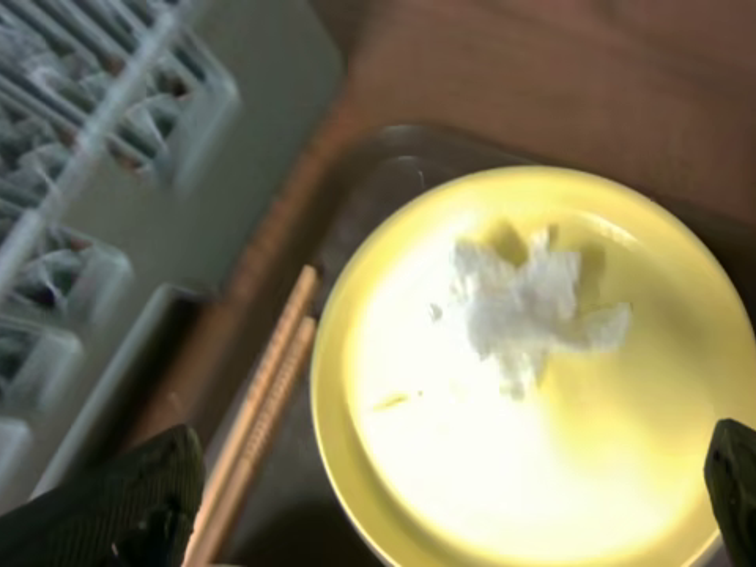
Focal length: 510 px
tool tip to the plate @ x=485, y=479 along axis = 0.091 metres.
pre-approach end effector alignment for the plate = Right 0.017 metres and down 0.096 metres.
